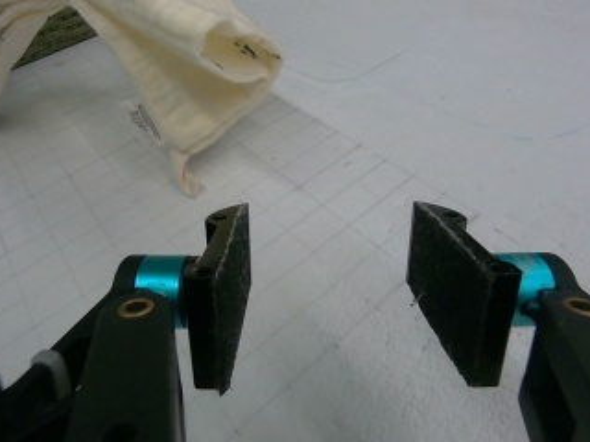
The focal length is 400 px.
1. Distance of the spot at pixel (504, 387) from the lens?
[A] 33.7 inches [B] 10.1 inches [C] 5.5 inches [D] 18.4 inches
[C] 5.5 inches
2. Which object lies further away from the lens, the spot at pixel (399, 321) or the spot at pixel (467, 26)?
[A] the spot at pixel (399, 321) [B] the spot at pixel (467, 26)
[B] the spot at pixel (467, 26)
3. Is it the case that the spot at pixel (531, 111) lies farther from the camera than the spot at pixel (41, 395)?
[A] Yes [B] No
[A] Yes
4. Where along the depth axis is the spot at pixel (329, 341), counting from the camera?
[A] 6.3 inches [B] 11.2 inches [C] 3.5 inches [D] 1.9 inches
[A] 6.3 inches
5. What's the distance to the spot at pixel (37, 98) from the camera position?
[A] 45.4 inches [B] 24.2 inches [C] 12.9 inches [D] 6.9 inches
[C] 12.9 inches
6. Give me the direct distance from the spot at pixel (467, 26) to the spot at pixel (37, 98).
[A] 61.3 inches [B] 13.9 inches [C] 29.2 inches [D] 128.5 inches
[B] 13.9 inches
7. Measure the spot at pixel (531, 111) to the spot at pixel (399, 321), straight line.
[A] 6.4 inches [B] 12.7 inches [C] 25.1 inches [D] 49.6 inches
[A] 6.4 inches
